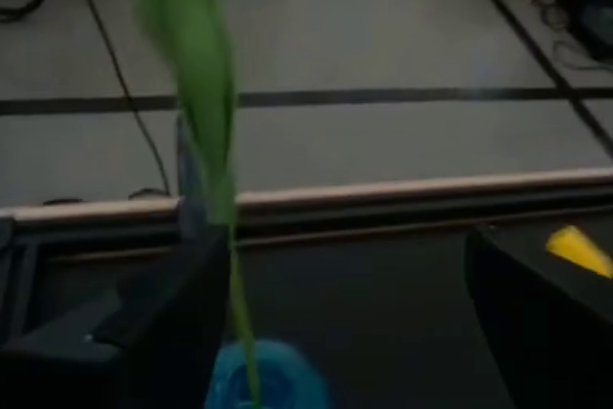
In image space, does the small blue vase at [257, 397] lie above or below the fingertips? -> Below.
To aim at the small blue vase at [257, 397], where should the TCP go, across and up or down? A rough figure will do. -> Left 3 centimeters and down 10 centimeters.
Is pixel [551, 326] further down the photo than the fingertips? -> Yes.
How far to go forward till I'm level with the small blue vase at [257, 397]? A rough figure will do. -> Approx. 5 centimeters.
